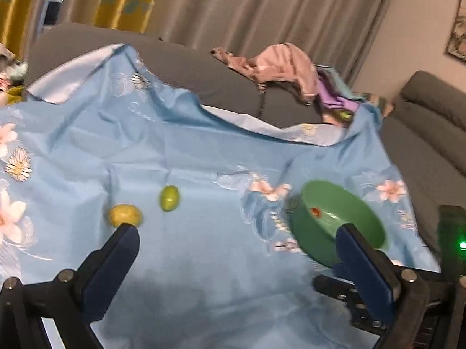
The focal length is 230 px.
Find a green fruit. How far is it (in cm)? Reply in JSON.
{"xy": [170, 195], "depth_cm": 34.9}
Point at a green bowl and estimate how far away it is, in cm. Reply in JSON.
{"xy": [327, 206], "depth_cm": 50.4}
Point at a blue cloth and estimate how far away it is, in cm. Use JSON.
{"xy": [217, 315], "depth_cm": 22.3}
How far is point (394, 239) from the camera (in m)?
0.54
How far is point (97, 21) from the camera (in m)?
0.77
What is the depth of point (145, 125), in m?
0.53
